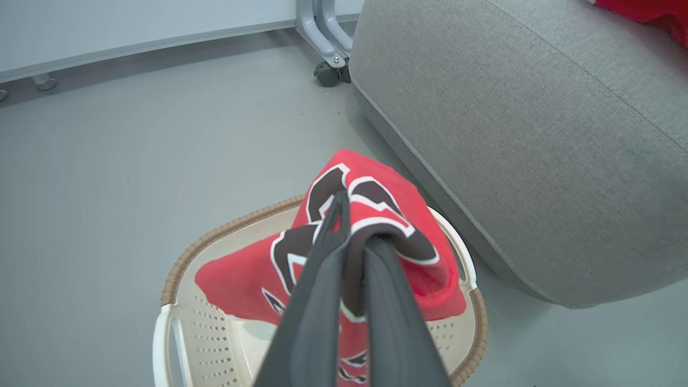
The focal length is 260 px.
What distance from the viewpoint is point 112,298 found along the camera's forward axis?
35.8 centimetres

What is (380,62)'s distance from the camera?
16.86 inches

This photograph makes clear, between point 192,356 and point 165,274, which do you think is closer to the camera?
point 192,356

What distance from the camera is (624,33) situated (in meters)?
0.250

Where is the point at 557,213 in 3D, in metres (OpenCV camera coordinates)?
(0.226, 0.032, 0.276)

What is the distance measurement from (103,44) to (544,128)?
75.6 centimetres

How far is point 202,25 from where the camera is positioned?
0.575 metres

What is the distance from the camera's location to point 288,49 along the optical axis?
728 millimetres

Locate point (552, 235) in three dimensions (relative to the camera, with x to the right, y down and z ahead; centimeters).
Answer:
(23.1, 5.8, 28.8)

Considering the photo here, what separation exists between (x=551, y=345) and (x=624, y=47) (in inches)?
16.98

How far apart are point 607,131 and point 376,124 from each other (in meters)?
0.343

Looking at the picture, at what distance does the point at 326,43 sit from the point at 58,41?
1.745 ft

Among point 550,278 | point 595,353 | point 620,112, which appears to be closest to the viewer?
point 620,112

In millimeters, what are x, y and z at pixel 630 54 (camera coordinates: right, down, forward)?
(275, -126, 238)

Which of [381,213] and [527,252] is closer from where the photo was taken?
[381,213]

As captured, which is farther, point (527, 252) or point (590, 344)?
point (590, 344)

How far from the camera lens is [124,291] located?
1.199 feet

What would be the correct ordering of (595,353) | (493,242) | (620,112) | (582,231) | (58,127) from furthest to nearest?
1. (58,127)
2. (595,353)
3. (493,242)
4. (582,231)
5. (620,112)

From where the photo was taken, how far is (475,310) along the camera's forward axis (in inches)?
10.97

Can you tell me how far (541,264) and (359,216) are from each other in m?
0.343

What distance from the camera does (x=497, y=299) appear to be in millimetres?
437

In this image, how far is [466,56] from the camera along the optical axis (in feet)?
1.014

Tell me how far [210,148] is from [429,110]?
0.409m
